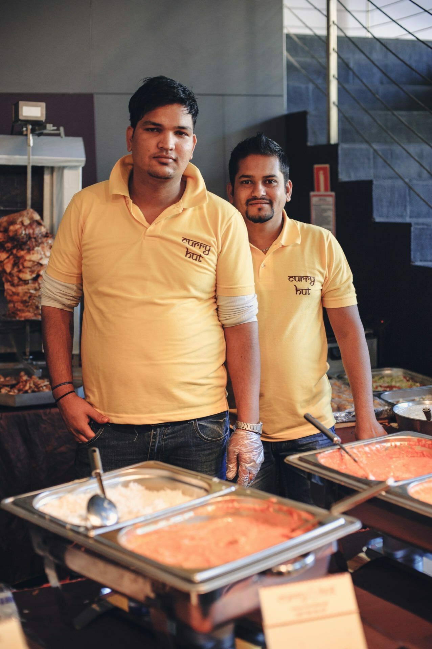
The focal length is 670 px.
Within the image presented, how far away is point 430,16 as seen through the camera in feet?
16.8

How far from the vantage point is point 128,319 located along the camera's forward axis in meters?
1.78

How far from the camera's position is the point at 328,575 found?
1003 millimetres

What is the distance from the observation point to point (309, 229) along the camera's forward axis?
218 cm

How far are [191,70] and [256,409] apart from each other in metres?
2.83

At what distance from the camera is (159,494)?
4.01 ft

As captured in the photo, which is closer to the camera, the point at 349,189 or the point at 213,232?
the point at 213,232

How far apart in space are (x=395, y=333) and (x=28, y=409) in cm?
192

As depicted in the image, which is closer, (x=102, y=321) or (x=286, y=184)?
(x=102, y=321)

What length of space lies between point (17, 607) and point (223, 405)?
2.76 ft

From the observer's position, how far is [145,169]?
1840 millimetres

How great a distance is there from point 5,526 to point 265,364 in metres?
1.41

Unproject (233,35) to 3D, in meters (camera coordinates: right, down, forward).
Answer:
(0.11, -1.80, 4.15)

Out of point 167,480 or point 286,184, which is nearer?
point 167,480

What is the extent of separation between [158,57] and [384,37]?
231 centimetres

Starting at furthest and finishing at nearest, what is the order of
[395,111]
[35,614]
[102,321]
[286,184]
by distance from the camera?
1. [395,111]
2. [286,184]
3. [102,321]
4. [35,614]

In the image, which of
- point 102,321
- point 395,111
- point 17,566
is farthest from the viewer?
point 395,111

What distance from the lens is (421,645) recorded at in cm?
110

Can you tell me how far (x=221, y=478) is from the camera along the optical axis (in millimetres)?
1927

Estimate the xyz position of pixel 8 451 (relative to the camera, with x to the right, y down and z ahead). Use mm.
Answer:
(-849, 521, 2723)

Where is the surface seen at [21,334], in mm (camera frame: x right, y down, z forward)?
(-966, 50, 3312)

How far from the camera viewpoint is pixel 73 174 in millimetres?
2977

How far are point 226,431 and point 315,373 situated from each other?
1.19ft
